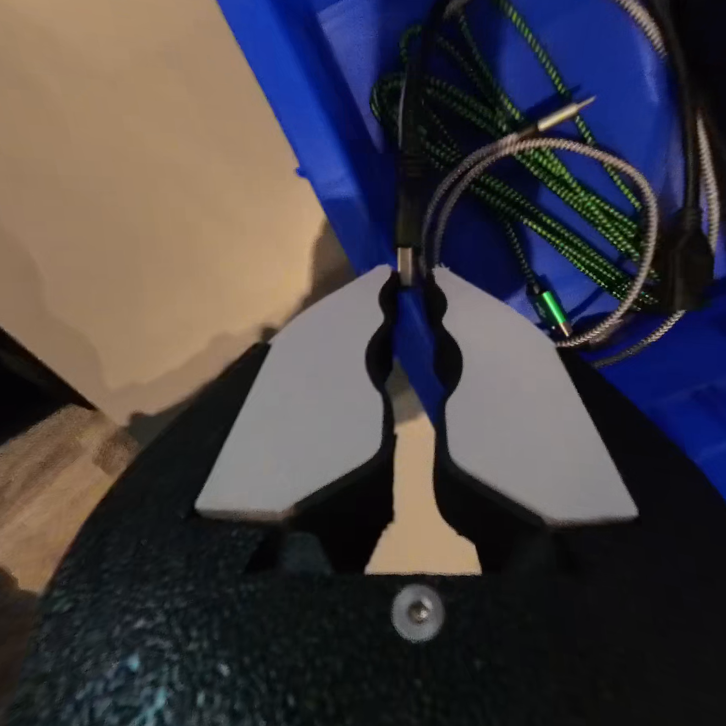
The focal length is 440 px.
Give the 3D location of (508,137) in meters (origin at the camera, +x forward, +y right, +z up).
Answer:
(0.157, 0.057, 0.089)

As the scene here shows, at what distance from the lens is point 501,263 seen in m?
0.195

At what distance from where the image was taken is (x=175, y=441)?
0.080 meters

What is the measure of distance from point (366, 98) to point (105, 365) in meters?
0.189

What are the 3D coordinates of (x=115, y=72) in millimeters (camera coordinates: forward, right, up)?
(185, -103, 124)

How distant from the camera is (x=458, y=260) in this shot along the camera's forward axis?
197mm

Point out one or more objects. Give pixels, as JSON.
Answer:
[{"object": "green braided cable", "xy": [559, 181]}, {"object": "black cable", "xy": [408, 176]}, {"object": "grey braided cable", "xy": [654, 226]}]

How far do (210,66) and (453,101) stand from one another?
103 mm

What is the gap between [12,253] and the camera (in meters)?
0.228

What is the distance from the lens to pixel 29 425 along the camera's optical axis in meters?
0.396

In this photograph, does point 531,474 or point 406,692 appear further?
point 531,474

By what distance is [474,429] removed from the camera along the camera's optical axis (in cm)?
7.7

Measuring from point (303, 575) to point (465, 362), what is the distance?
5.0 centimetres

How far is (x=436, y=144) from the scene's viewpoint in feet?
0.561

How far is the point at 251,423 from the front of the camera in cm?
8.2
